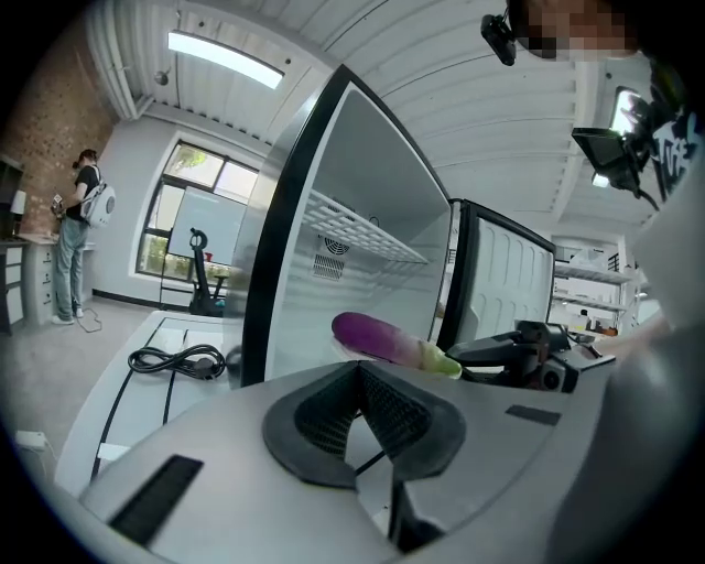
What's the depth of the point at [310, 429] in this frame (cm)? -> From the viewpoint of this photo, the point at [310, 429] is 6.0 centimeters away.
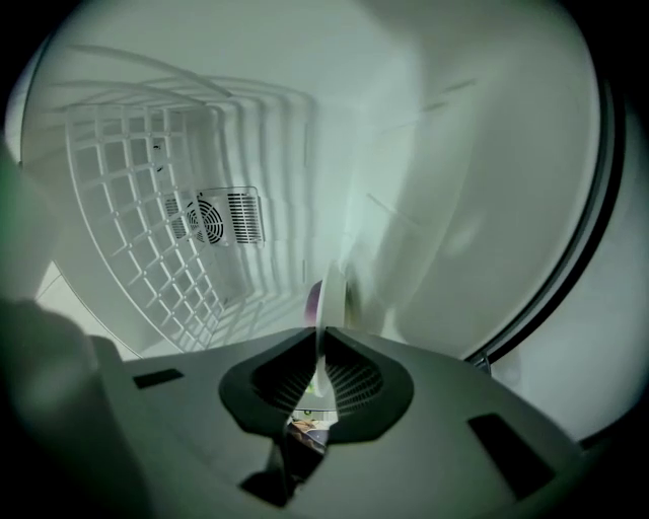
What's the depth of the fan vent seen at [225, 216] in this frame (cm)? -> From the viewpoint of this photo, the fan vent seen at [225, 216] is 21.5 centimeters away.
